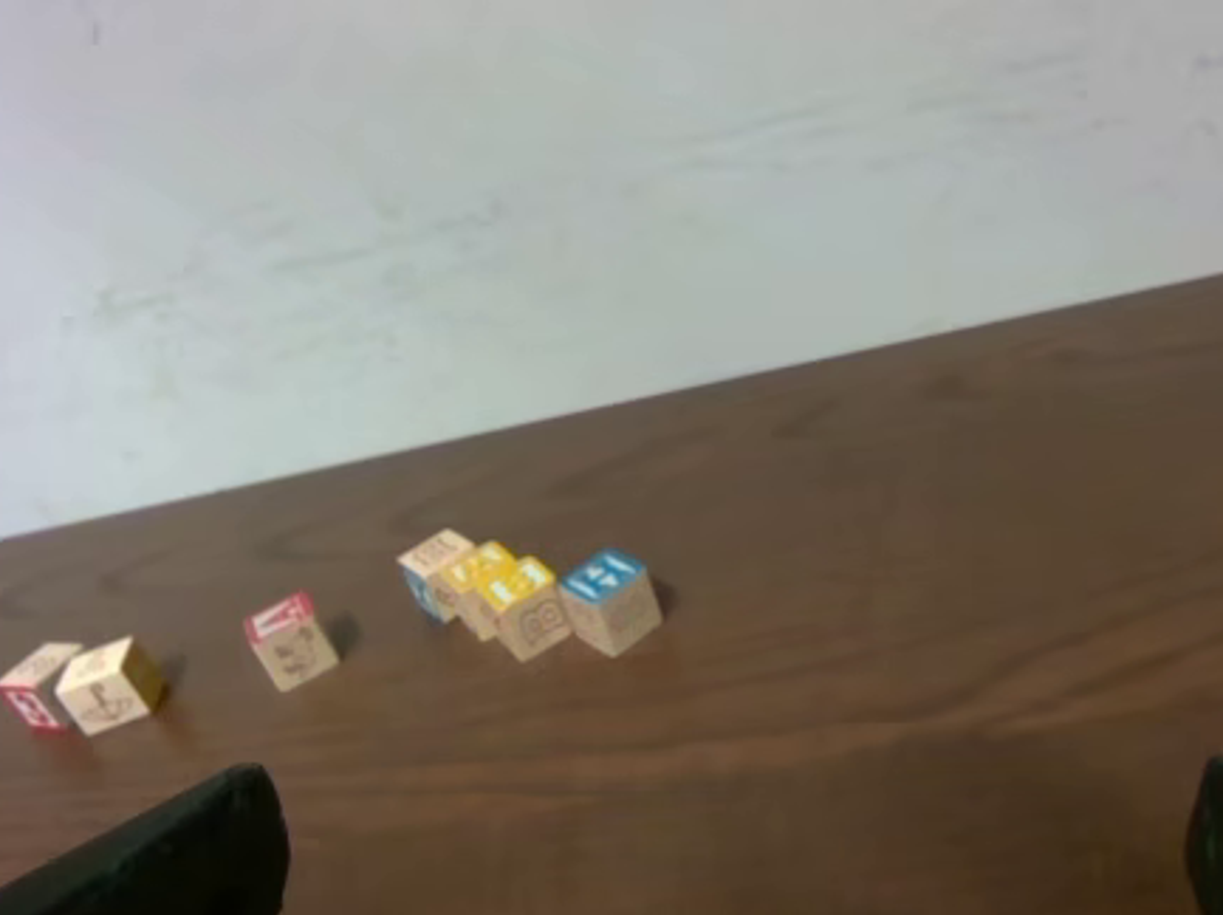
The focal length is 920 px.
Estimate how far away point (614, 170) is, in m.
0.54
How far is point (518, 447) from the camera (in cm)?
59.9
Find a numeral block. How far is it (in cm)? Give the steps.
Location: (608, 594)
Edge pixels: (572, 629), (649, 576)
Size in pixels = √((649 - 572)² + (629 - 576)²) = 93 px
Physical size ≈ 4.2 cm
Depth = focal length · physical size / size in pixels = 920 · 4.2 / 93 = 41.5 cm
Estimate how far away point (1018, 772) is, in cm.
29.5
